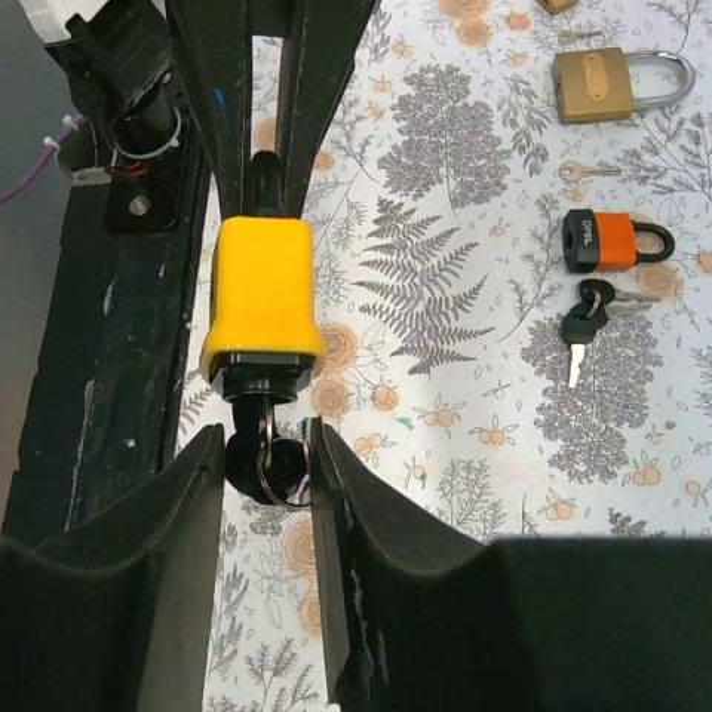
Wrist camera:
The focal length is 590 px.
Which one's nearer, the key seen at (577, 333) or the padlock seen at (591, 80)? Answer: The key.
What is the real-world size of the padlock seen at (591, 80) at its longest (centimeters)? Round it. Answer: 11 centimeters.
